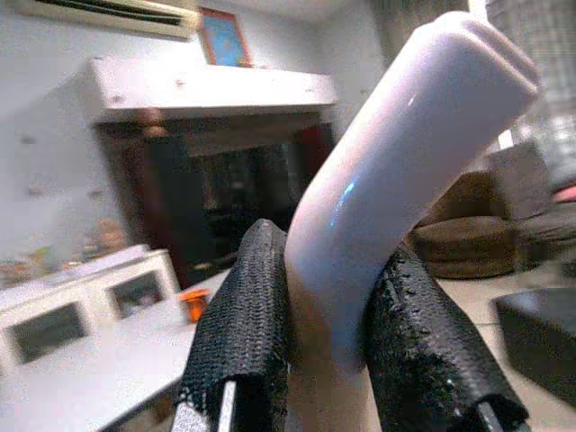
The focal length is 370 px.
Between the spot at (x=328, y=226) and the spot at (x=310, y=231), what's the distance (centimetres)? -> 0.4 cm.
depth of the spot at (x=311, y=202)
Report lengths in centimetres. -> 7.2 cm.
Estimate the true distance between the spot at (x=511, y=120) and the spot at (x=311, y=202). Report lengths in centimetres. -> 4.0 cm.
